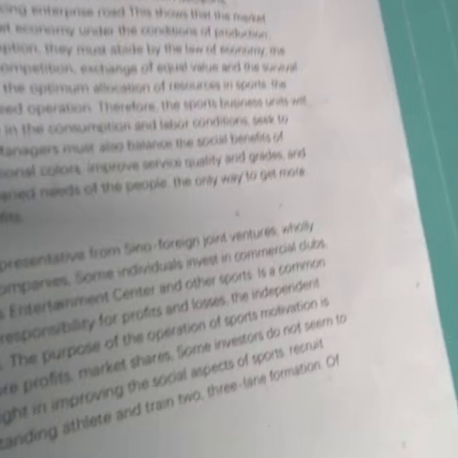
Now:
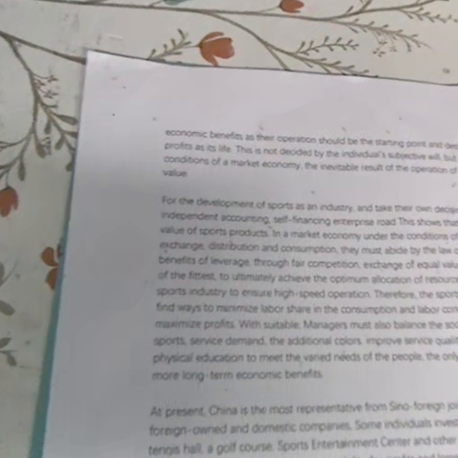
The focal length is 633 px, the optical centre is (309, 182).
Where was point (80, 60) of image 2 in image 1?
out of view
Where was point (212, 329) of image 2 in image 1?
out of view
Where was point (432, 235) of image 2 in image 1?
[176, 30]
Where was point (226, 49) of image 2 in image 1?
out of view
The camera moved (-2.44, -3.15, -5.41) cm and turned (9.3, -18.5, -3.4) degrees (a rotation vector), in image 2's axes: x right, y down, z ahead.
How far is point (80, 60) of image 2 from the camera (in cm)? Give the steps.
In image 1: out of view, so can't triangulate
Estimated depth: about 25.7 cm
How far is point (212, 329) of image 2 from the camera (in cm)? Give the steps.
In image 1: out of view, so can't triangulate
Estimated depth: about 22.5 cm
